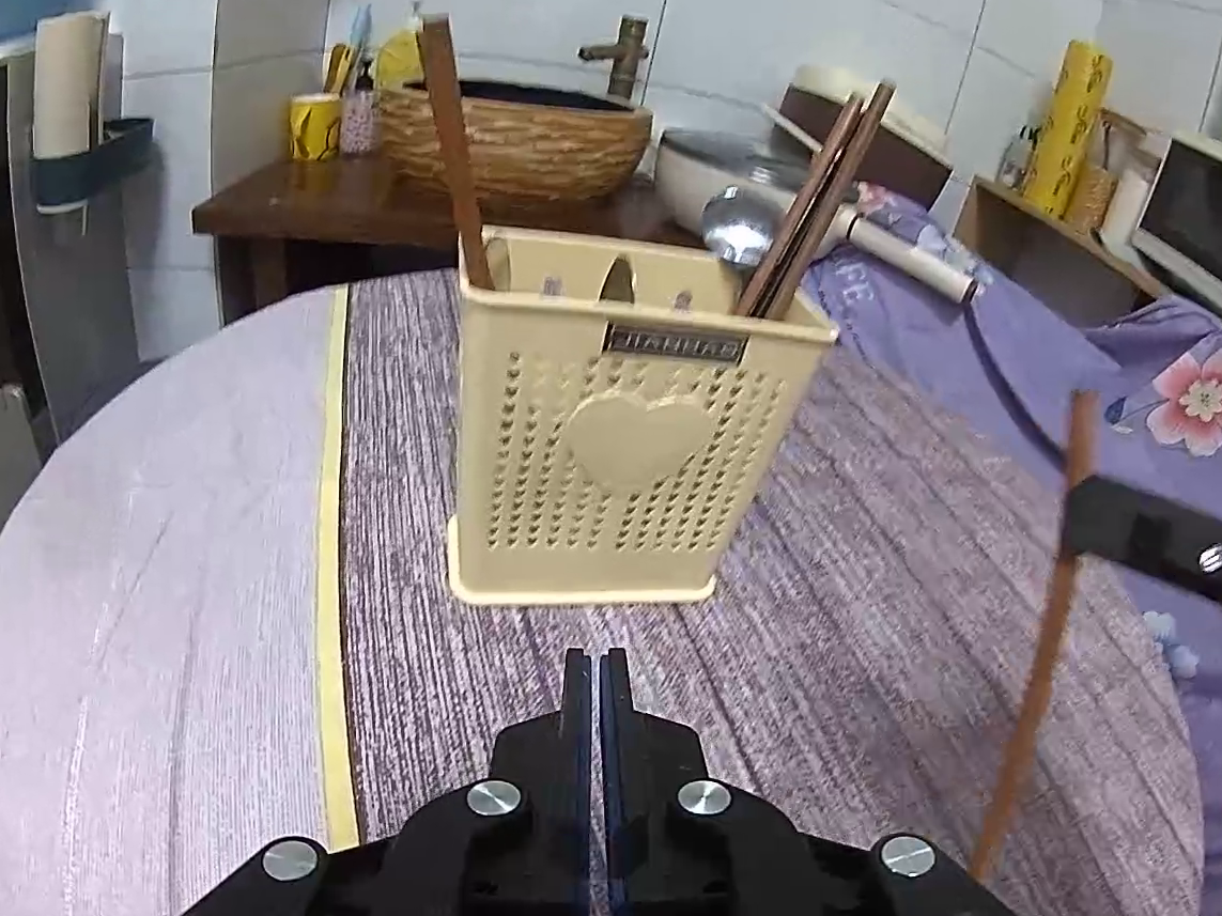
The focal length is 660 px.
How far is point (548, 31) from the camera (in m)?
0.934
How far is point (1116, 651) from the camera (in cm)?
35.0
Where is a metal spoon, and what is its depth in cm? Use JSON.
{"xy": [738, 222], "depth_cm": 27.8}
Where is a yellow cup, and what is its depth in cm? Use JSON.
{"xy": [320, 125], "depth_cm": 87.5}
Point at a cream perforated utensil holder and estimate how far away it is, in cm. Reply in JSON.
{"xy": [631, 436], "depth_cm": 25.1}
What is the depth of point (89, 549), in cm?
27.1
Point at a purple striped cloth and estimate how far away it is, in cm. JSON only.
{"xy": [860, 577], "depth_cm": 36.8}
